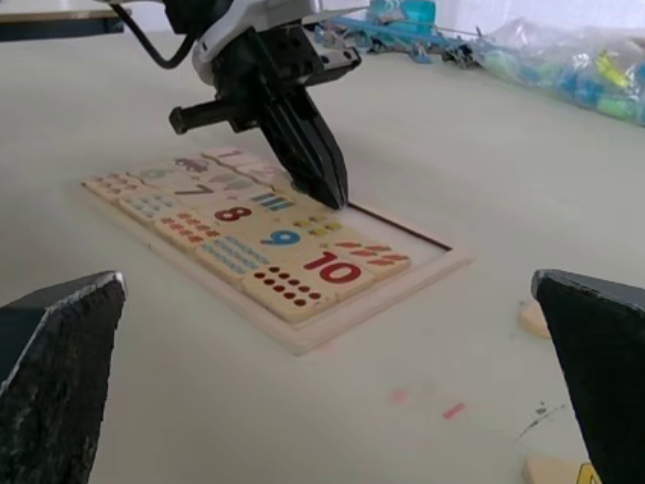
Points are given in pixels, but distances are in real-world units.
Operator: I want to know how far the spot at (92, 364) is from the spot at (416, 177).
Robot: 340 millimetres
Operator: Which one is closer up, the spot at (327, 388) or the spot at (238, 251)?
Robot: The spot at (327, 388)
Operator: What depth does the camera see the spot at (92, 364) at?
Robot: 83 millimetres
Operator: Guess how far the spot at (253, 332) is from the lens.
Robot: 235 millimetres
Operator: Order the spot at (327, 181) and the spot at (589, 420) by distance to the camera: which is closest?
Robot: The spot at (589, 420)
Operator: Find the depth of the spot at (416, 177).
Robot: 404 millimetres
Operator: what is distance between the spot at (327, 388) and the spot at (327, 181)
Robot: 154 millimetres
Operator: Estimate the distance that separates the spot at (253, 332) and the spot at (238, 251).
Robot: 59 millimetres
